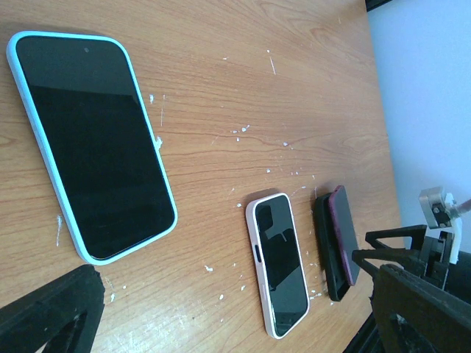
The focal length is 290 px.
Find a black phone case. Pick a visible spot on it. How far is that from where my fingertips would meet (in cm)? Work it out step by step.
Where the fingertips would meet: at (237, 282), depth: about 9.5 cm
Black phone case: at (337, 284), depth: about 41.0 cm
Ahead = object depth - fingertip depth = 41.0 - 9.5 = 31.5 cm
Right of the fingertips: about 14.8 cm
Down from the fingertips: about 11.9 cm
Straight-line distance = sqrt(ahead^2 + right^2 + down^2) = sqrt(31.5^2 + 14.8^2 + 11.9^2) = 36.8 cm
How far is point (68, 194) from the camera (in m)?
0.178
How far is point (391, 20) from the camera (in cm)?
74.4
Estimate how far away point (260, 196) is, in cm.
33.0
